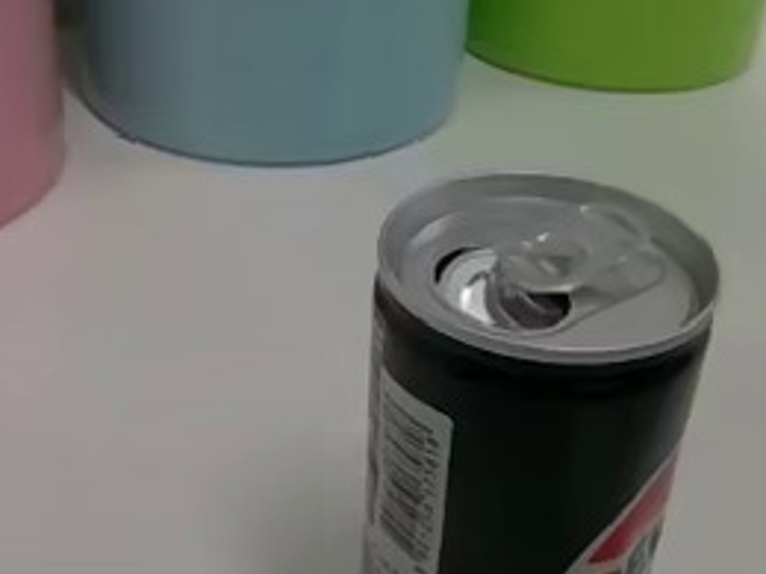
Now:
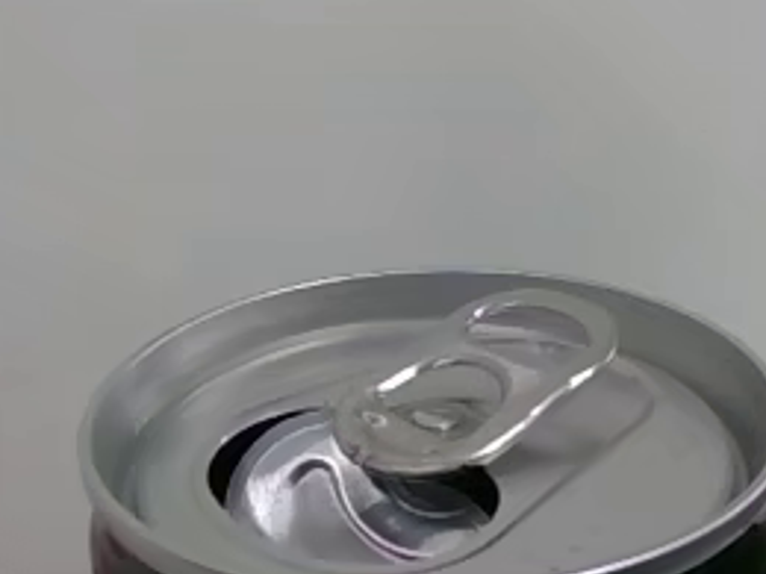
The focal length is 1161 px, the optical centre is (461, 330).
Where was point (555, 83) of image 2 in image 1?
out of view
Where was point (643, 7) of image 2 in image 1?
out of view
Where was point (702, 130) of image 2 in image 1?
out of view
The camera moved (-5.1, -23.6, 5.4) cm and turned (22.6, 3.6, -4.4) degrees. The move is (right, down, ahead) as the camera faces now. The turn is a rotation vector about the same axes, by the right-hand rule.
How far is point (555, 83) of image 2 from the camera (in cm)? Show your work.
Same point in image 1: out of view, so can't triangulate
Depth ≈ 44.4 cm
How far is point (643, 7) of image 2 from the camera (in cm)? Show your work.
Same point in image 1: out of view, so can't triangulate
Depth ≈ 45.8 cm
